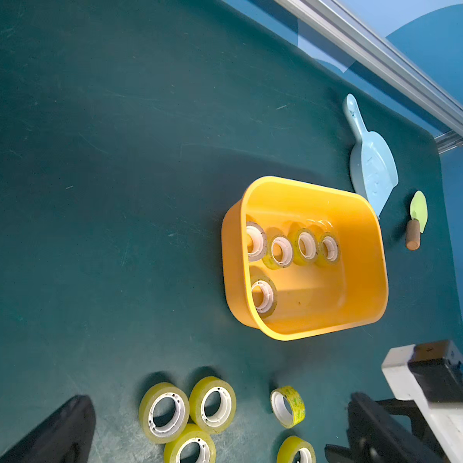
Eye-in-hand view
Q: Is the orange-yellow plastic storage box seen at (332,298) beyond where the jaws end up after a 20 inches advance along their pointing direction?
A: No
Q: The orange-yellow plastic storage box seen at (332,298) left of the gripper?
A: No
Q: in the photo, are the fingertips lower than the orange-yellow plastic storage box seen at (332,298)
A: Yes
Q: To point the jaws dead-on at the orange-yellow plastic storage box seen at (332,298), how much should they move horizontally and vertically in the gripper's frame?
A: Right 6.5 inches and down 6.0 inches
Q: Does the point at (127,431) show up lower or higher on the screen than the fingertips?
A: Lower
